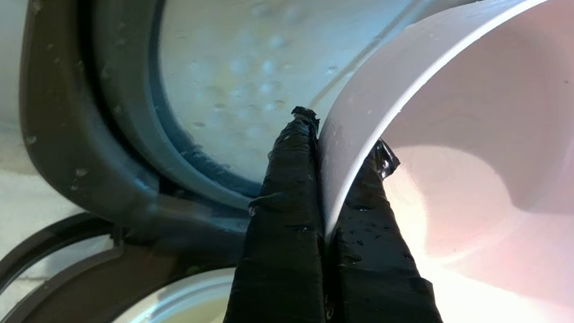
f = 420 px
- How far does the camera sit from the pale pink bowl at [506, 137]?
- 17.0 centimeters
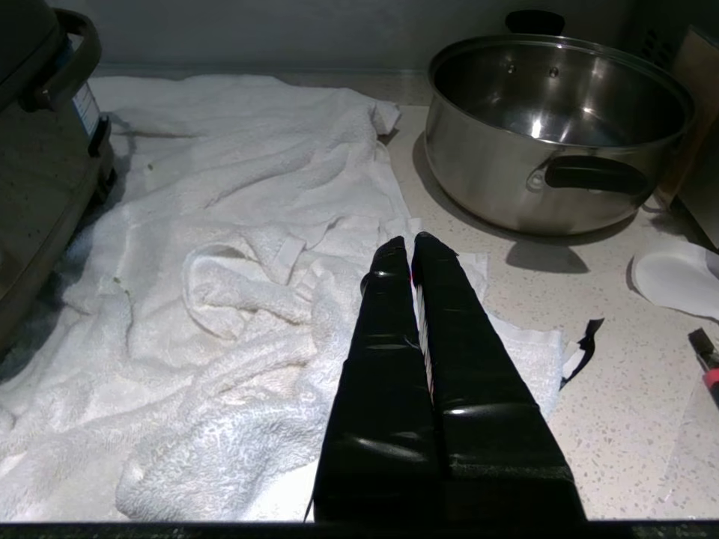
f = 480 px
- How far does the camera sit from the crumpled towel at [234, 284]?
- 38.0 centimeters
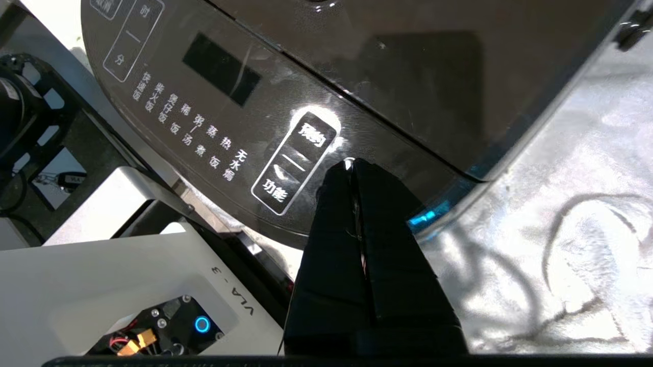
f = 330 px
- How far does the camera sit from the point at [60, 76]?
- 40.0 centimeters
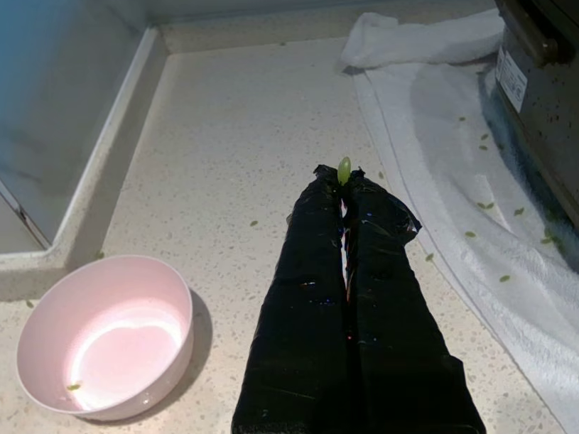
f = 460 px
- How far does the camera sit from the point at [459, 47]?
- 54.5 centimeters
